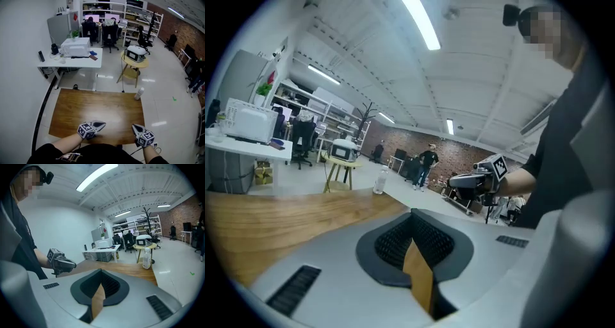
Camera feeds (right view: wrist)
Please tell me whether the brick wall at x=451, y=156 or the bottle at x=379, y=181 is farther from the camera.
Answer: the brick wall
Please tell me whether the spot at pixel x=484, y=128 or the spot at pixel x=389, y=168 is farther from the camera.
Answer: the spot at pixel x=389, y=168
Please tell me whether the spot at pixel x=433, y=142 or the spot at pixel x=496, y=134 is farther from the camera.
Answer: the spot at pixel x=433, y=142
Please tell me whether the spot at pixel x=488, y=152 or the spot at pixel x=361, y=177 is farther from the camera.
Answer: the spot at pixel x=488, y=152
